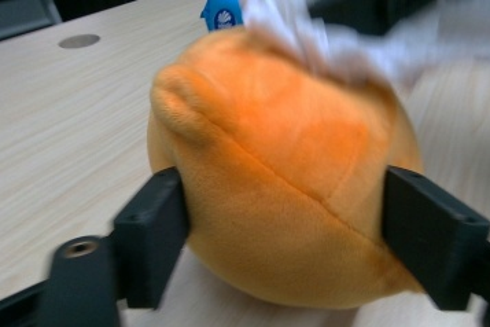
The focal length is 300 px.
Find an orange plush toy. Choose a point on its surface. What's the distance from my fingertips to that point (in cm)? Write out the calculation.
Where the fingertips would meet: pixel (283, 184), depth ≈ 11.4 cm
Orange plush toy: pixel (280, 140), depth ≈ 7.7 cm
Ahead = object depth − fingertip depth = 7.7 − 11.4 = -3.7 cm
Right of the fingertips ≈ -0.4 cm
Down from the fingertips ≈ -1.4 cm
Distance = √(ahead² + right² + down²) = √((-3.7)² + (-0.4)² + (-1.4)²) = 4.0 cm
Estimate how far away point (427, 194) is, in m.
0.073
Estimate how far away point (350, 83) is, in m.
0.085
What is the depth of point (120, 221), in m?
0.064
